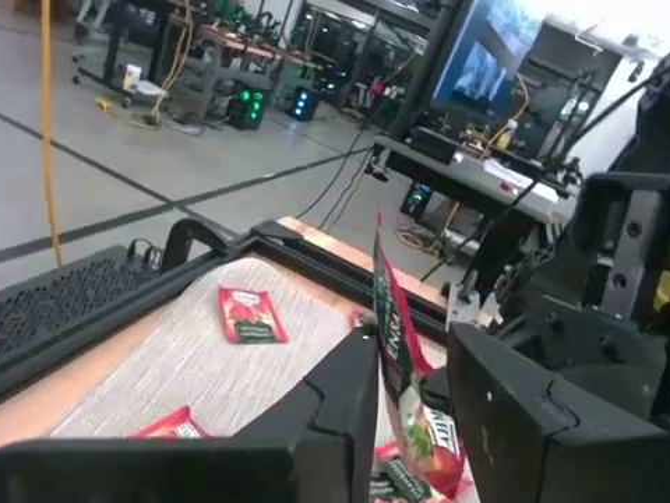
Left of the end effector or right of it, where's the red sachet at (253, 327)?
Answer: Left
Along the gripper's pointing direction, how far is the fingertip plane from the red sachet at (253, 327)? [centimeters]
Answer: 30.5 cm
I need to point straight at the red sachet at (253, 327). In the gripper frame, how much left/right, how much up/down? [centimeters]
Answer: Left by 12.5 cm, down by 16.7 cm
